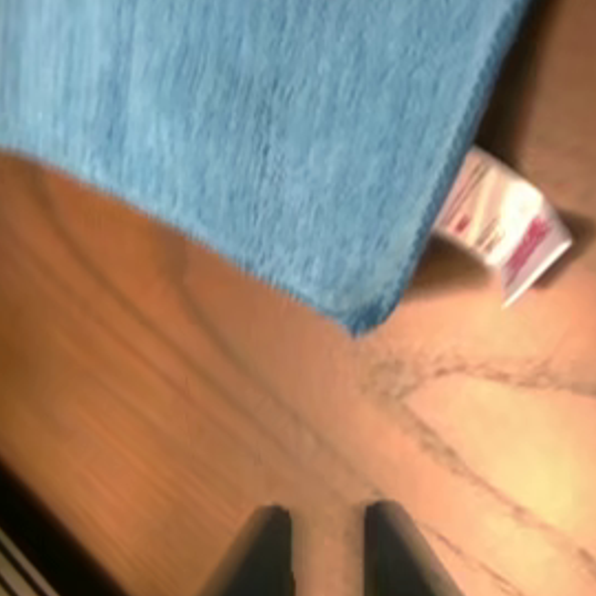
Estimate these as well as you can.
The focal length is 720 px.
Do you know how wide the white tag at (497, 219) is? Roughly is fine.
Approx. 3 centimetres.
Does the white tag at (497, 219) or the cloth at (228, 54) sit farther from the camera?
The cloth.
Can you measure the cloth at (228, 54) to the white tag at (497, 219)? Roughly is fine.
Approx. 10 centimetres.
